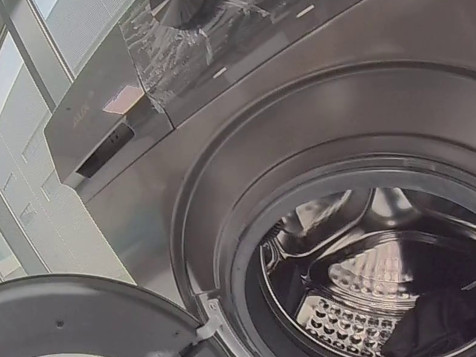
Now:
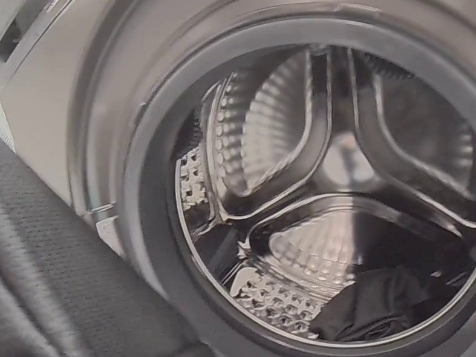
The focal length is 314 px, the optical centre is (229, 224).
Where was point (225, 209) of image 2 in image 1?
[285, 249]
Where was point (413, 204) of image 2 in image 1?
[449, 226]
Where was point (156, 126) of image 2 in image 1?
[256, 239]
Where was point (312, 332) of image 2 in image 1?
[384, 355]
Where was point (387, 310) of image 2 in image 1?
[443, 330]
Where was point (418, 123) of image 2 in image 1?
hidden
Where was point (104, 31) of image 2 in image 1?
[196, 167]
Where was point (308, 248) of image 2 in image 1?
[364, 273]
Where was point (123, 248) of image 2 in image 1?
[234, 325]
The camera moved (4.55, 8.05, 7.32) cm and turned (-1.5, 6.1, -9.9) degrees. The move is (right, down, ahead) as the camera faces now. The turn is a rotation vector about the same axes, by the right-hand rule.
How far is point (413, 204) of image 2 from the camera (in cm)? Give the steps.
In image 1: (449, 226)
Lens distortion: too large to triangulate
Depth ≈ 41.8 cm
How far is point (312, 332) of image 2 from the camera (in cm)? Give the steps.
In image 1: (384, 355)
Lens distortion: too large to triangulate
Depth ≈ 34.9 cm
